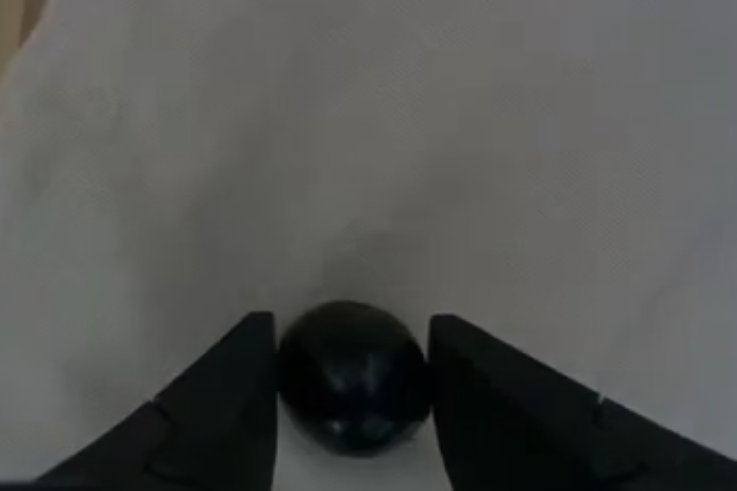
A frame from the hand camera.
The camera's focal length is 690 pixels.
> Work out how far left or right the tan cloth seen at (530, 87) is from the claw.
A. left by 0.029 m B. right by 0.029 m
B.
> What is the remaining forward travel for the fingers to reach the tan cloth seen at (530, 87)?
0.018 m.
